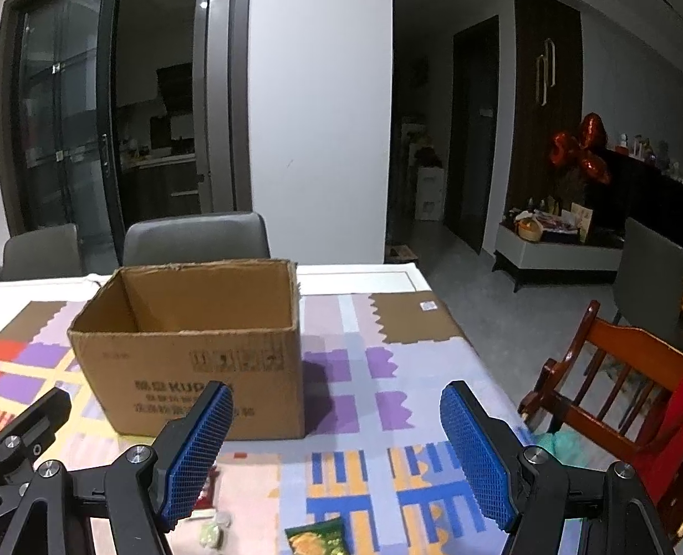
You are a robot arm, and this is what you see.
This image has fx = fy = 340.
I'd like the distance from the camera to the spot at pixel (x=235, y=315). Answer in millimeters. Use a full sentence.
From where the picture was taken, the spot at pixel (x=235, y=315) is about 424 millimeters away.
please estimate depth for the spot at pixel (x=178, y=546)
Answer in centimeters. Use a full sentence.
Relative to the camera, the spot at pixel (x=178, y=546) sits at a depth of 21.1 centimeters.
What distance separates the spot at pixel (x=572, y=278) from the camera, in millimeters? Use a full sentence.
From the lens, the spot at pixel (x=572, y=278) is about 2336 millimeters away.
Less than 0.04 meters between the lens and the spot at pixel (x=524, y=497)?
Nope
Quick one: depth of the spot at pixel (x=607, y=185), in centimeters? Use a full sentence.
Measured from the camera, the spot at pixel (x=607, y=185) is 207.1 centimeters away.
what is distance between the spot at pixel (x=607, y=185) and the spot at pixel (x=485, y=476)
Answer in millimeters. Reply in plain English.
Straight-line distance, the spot at pixel (x=607, y=185) to the spot at pixel (x=485, y=476): 3016 millimeters.
